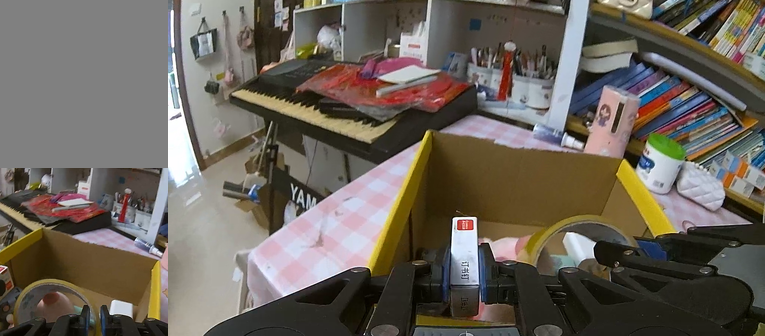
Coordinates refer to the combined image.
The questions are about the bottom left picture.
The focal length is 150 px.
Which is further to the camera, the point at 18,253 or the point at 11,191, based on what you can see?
the point at 11,191

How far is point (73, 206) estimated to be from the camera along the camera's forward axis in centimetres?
66.3

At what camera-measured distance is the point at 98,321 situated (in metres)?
0.115

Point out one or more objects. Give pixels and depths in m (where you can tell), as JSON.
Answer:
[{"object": "yellow tape roll", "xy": [38, 286]}, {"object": "white block", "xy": [121, 308], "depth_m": 0.252}]

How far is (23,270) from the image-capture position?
0.907ft

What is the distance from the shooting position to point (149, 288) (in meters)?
0.231

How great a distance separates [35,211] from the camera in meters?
0.629

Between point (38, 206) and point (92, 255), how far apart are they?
51.0 centimetres

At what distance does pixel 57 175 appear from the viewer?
3.318 feet

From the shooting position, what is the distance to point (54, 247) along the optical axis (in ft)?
1.012

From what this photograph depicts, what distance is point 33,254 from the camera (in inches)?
11.67

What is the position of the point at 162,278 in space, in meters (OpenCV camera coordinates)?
(0.224, 0.072, 0.388)

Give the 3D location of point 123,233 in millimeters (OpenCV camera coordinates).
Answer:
(172, -86, 658)

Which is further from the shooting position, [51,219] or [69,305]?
[51,219]

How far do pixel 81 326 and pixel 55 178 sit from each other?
3.662 feet

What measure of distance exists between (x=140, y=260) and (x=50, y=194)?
0.881m

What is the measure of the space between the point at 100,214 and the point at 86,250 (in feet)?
1.305

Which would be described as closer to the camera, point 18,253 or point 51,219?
point 18,253
